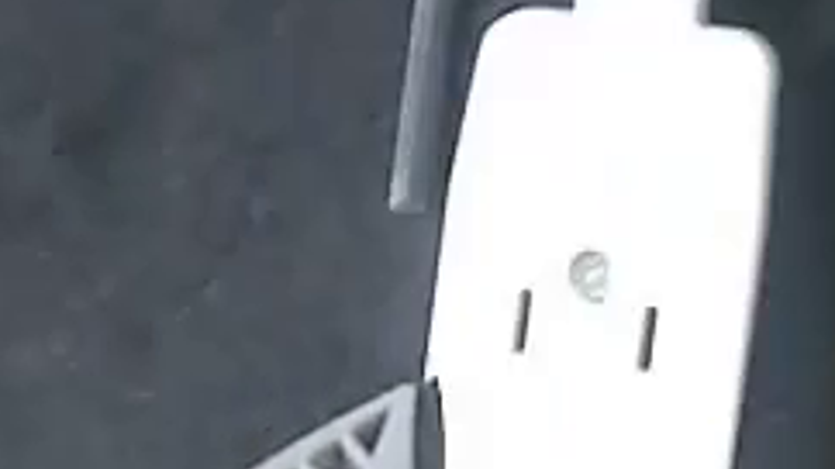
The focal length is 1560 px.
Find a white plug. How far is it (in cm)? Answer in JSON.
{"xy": [605, 225], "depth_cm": 13.7}
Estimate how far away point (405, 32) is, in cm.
17.2
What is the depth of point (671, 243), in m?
0.136
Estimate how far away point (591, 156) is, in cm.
13.8
